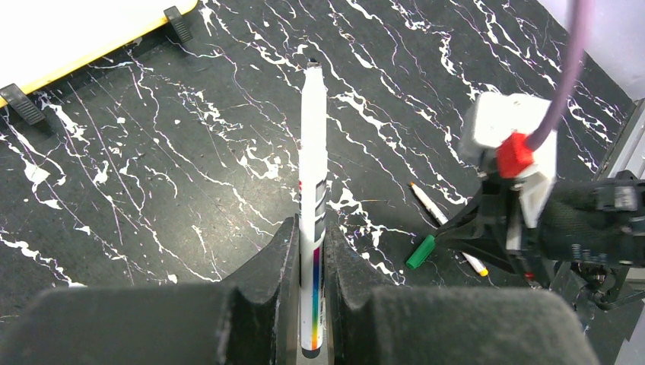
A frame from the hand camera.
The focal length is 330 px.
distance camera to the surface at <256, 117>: 34.1 cm.
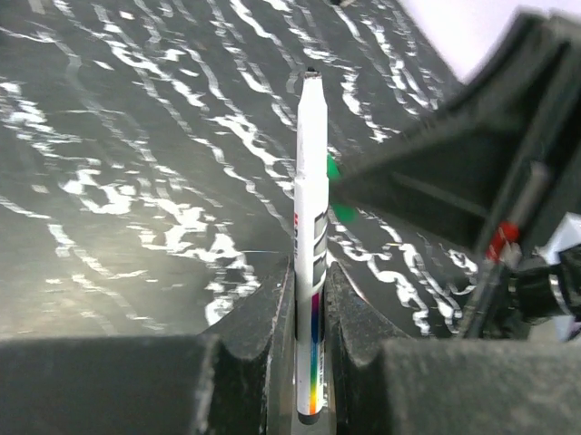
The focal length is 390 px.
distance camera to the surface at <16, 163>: 26.7 cm.
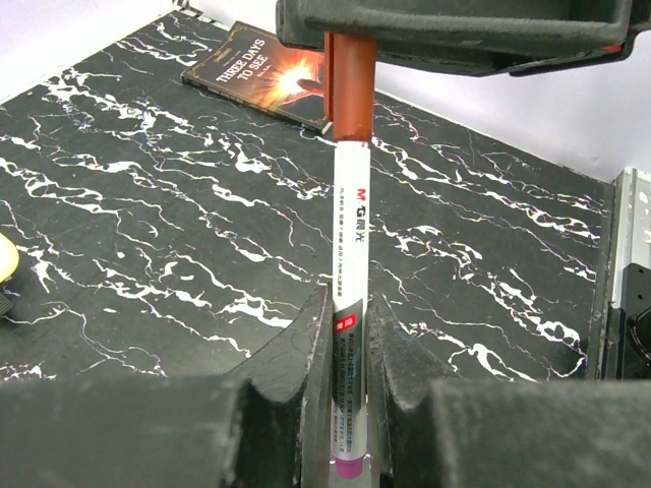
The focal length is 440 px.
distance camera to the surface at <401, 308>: 42.2 cm.
